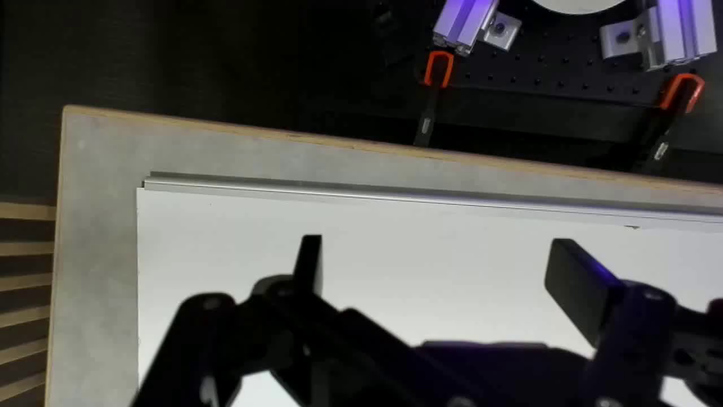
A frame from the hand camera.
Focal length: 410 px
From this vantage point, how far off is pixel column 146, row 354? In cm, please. about 58.8 centimetres
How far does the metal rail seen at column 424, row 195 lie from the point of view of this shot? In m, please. about 0.485 metres
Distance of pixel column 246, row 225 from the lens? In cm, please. about 54.2 centimetres
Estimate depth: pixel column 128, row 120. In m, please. about 0.563 metres
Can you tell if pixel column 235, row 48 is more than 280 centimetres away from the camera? no
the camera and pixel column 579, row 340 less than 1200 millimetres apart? yes
